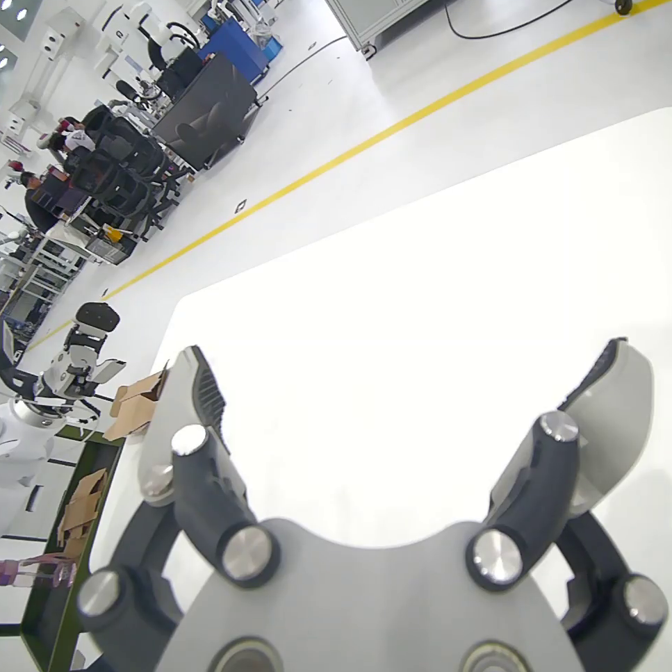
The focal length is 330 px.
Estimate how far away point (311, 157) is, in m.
2.36
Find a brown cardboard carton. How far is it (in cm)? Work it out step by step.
Pixel: (80, 511)
Endpoints: (64, 553), (97, 471)
Size in the image = √((97 − 64)² + (553 − 471)²) = 88 px
Physical size ≈ 23.4 cm
Distance from the camera = focal length × physical size ÷ size in the image = 330 × 23.4 ÷ 88 = 87.7 cm
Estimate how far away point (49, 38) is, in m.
3.88
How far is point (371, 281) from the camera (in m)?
0.48
